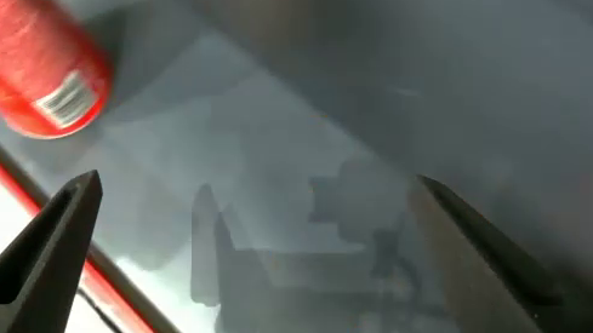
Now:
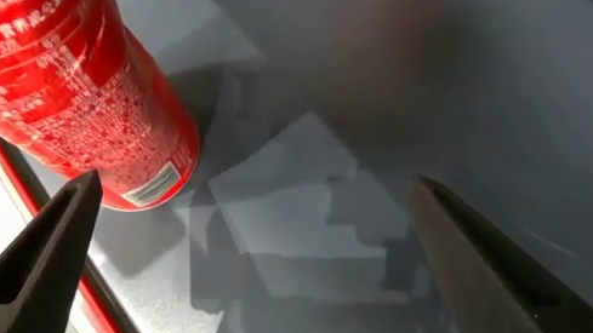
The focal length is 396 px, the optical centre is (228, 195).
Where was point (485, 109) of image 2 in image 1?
[348, 12]
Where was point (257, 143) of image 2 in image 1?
[162, 66]
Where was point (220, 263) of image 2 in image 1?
[140, 168]
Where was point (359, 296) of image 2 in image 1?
[262, 176]
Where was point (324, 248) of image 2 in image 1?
[228, 143]
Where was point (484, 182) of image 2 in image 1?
[354, 70]
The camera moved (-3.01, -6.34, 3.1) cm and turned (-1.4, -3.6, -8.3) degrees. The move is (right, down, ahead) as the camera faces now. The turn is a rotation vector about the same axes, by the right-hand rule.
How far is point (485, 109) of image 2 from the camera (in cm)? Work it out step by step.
Same point in image 1: (348, 12)
Lens distortion: small
Without the rotation = (348, 12) rotated by (1.4, 3.6, 8.3) degrees = (404, 17)
Parallax in y = 17 - 109 = -92 px
Pixels from centre = 17 - 195 = -178 px
Depth = (focal length * move down - pixels from centre * move ahead) / parallax = (396 * (-6.34) - (-178) * 3.1) / (-92) = (-2510.64 - (-551.8)) / (-92) = -1958.84 / (-92) = 21.3 cm
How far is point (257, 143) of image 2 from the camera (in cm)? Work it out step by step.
Same point in image 1: (162, 66)
Lens distortion: small
Without the rotation = (162, 66) rotated by (1.4, 3.6, 8.3) degrees = (207, 50)
Parallax in y = 50 - 143 = -93 px
Pixels from centre = 50 - 195 = -145 px
Depth = (focal length * move down - pixels from centre * move ahead) / parallax = (396 * (-6.34) - (-145) * 3.1) / (-93) = (-2510.64 - (-449.5)) / (-93) = -2061.14 / (-93) = 22.2 cm
